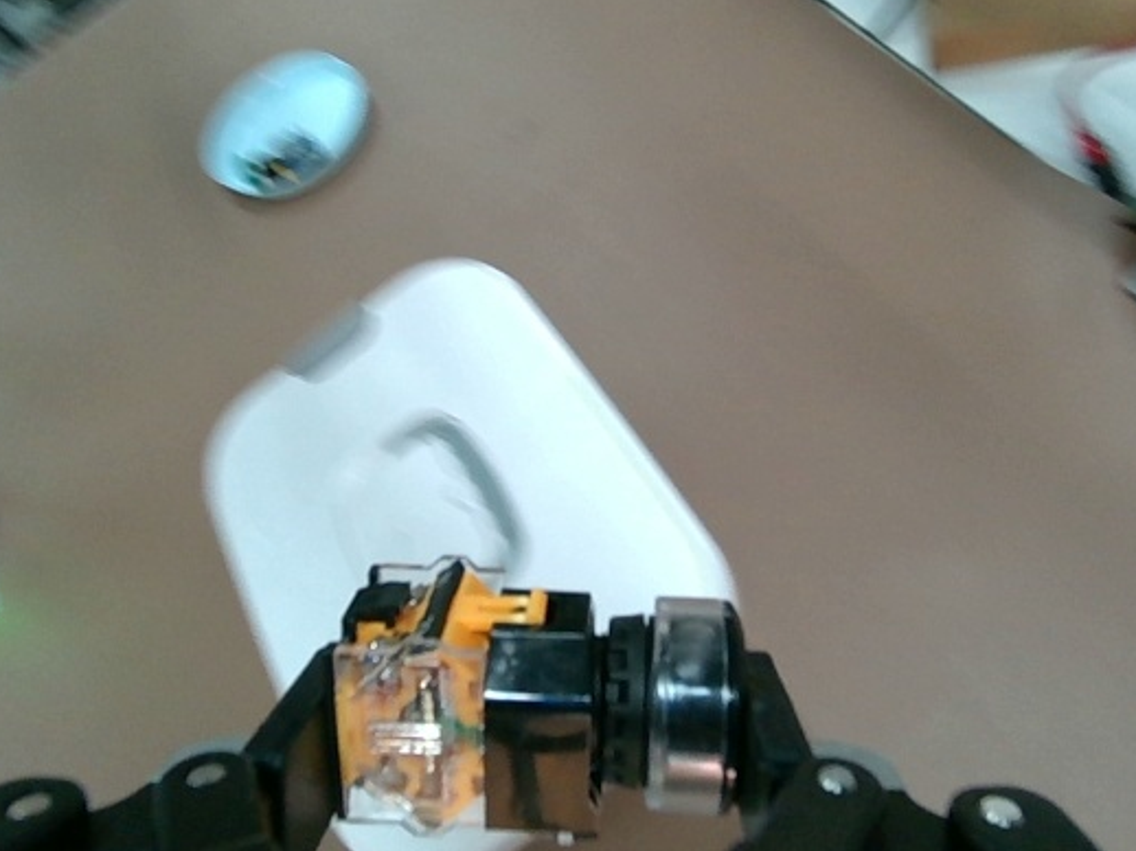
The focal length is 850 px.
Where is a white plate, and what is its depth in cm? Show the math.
Location: (305, 101)
Edge pixels: (226, 187), (347, 66)
Apparent span = √((347 - 226)² + (187 - 66)²) = 171 px
True span ≈ 18.6 cm
Depth = focal length · true span / apparent span = 850 · 18.6 / 171 = 92.5 cm
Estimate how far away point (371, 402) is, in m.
0.698
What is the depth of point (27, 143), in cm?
108.3
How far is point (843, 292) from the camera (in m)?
0.638
